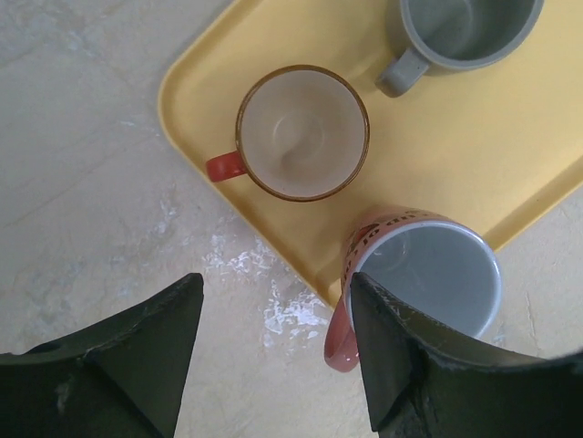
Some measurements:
Q1. Camera-to-spot at pixel <283, 128> range?
A1. 224 millimeters

Q2. Depth reading at the red-sided cup at <428, 287>?
A2. 197 millimeters

Q3. What's the length of the vector from the spot at pixel <219, 58> to the yellow tray at <547, 173>?
A3. 224 millimeters

Q4. Need to know the nearer one: the spot at pixel <368, 370> or the yellow tray at <547, 173>.
A4. the spot at pixel <368, 370>

Q5. how far away is the spot at pixel <252, 300> from the camera in this shot
A5. 253 millimeters

